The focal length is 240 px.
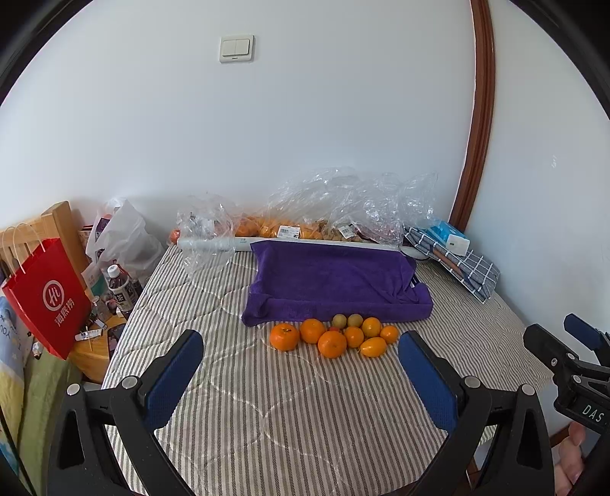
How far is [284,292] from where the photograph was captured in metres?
0.44

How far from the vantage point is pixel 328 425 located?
238 mm

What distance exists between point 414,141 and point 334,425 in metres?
0.75

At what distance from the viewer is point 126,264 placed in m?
0.51

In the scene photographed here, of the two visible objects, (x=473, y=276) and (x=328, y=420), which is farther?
(x=473, y=276)

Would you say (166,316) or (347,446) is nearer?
(347,446)

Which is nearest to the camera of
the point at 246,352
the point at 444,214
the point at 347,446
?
the point at 347,446

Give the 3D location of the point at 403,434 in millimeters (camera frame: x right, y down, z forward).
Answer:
(132, 220, 222)

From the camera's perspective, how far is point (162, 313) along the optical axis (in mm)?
363

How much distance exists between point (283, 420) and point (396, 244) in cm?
49.8

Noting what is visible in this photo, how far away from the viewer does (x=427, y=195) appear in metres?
0.52

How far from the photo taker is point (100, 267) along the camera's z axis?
0.46 meters

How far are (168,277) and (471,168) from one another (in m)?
0.98

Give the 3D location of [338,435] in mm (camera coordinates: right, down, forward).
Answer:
(45, 207, 227)

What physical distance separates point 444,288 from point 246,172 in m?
0.61

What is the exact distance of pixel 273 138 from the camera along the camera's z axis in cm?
56.2

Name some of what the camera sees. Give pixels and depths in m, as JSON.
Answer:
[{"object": "tabletop", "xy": [305, 412], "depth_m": 0.252}, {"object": "fruits", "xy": [333, 336], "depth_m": 0.325}, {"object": "purple towel", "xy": [336, 282], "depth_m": 0.483}]

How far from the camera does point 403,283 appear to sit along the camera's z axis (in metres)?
0.48
